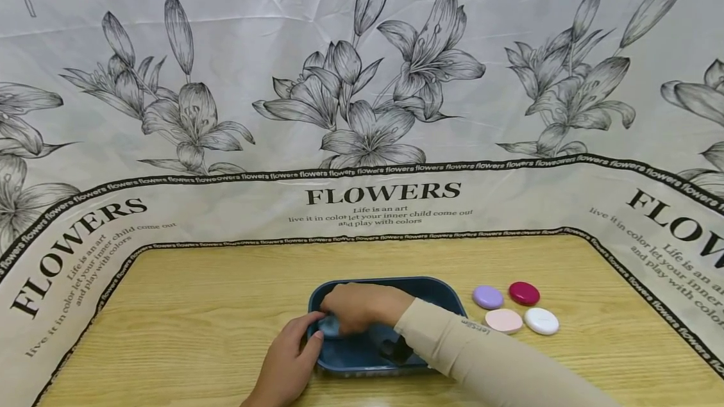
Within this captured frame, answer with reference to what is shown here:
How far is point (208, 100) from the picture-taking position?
450 millimetres

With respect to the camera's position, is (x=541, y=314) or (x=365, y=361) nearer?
(x=365, y=361)

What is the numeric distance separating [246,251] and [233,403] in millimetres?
327

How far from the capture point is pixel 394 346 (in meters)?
0.415

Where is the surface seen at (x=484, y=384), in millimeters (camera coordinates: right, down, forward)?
(123, 204, 324)

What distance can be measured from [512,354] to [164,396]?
0.478 meters

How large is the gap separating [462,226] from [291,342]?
44.2 cm

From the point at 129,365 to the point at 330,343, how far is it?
13.02 inches

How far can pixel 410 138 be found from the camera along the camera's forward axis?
53.7 centimetres

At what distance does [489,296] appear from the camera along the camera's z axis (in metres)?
0.591

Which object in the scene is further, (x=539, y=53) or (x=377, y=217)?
(x=377, y=217)

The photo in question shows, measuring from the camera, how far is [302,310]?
555 mm

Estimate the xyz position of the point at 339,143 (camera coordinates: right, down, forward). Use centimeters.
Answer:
(-4.0, -11.2, 52.4)

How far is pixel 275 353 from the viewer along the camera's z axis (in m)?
0.417

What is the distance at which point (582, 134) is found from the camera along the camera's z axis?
1.908 ft

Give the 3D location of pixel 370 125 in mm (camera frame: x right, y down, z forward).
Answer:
(13, -141, 511)

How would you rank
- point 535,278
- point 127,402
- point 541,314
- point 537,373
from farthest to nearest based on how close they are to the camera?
1. point 535,278
2. point 541,314
3. point 127,402
4. point 537,373

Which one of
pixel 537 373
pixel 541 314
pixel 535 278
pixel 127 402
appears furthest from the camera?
pixel 535 278

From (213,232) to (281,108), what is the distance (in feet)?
1.159

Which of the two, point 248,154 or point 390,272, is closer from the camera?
point 248,154

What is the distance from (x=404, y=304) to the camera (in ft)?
1.314

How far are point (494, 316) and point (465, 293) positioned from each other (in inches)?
2.85

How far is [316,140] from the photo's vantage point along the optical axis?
51.5 cm
